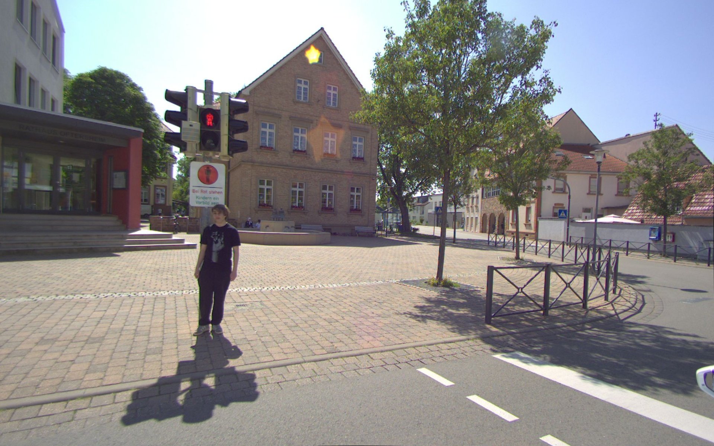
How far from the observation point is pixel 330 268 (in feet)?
35.7

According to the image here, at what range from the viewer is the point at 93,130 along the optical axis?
44.4 feet

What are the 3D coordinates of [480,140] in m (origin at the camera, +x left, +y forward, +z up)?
(-2.74, 8.30, 1.86)

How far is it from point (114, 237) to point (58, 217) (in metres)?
3.16

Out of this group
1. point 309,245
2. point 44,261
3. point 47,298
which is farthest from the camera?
point 309,245

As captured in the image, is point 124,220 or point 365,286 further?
point 124,220

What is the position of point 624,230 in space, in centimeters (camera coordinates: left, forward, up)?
(-1945, 2689, -32)

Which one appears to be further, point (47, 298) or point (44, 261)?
point (44, 261)

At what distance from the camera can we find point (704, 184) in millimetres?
26782

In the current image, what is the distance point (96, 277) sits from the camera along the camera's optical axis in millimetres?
7874

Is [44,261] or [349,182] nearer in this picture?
[44,261]

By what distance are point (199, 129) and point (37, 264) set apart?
7.37m

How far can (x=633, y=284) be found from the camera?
11849 millimetres

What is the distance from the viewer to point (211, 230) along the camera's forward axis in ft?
15.9

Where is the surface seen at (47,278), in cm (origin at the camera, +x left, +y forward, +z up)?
(643, 754, -104)

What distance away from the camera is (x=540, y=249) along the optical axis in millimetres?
24408

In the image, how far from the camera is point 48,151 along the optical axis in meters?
14.5

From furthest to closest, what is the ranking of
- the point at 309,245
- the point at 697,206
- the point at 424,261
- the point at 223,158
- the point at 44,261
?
the point at 697,206, the point at 309,245, the point at 424,261, the point at 44,261, the point at 223,158

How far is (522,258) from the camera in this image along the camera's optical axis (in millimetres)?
17386

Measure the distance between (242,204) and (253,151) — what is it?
3.91 meters

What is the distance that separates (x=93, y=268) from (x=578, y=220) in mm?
33419

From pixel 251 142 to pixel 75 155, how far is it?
12596mm

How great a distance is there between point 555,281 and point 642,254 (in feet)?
52.2
